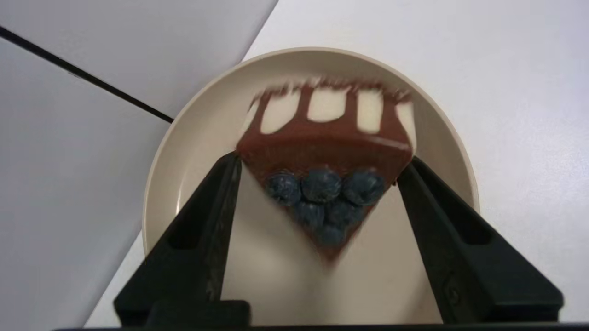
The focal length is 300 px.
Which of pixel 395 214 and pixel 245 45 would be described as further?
pixel 245 45

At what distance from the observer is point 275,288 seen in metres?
0.210

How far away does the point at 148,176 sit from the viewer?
0.704 ft

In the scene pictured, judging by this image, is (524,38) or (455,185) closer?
(455,185)

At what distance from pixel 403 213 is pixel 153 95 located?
7.34 inches

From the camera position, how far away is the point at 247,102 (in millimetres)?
235

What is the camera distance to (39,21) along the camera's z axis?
0.133 m

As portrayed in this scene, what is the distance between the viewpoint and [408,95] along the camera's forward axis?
0.183 metres

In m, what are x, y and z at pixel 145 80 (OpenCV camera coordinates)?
(-0.095, -0.054, 0.192)

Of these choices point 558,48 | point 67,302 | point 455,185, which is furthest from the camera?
point 67,302

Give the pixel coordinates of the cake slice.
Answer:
(325, 151)

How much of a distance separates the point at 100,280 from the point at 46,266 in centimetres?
5.0

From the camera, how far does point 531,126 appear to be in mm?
188

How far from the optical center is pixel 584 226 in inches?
6.74

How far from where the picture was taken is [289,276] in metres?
0.209

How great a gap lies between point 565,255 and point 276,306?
0.588ft

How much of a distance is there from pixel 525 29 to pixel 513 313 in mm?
213

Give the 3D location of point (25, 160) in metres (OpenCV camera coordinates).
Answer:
(-0.141, -0.001, 0.156)
